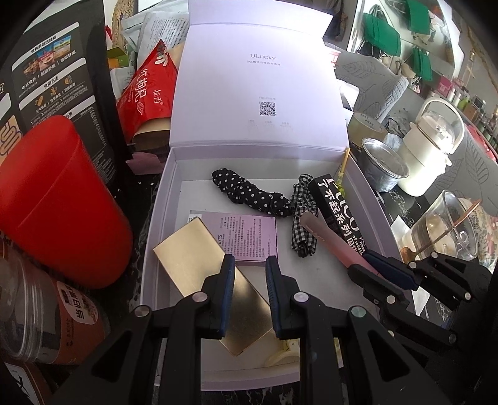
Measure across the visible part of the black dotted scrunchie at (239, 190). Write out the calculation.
True span ~ 10.2 cm
Opposite edges: (212, 177), (291, 214)
Apparent span = sqrt((291 - 212)**2 + (214 - 177)**2) = 87 px
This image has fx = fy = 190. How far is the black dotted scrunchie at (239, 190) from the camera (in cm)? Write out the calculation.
Depth = focal length * true span / apparent span = 190 * 10.2 / 87 = 22.3 cm
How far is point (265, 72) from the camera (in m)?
0.199
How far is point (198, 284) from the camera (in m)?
0.121
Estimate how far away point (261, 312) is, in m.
0.119
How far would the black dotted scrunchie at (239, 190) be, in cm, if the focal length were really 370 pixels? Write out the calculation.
Depth = focal length * true span / apparent span = 370 * 10.2 / 87 = 43.4 cm
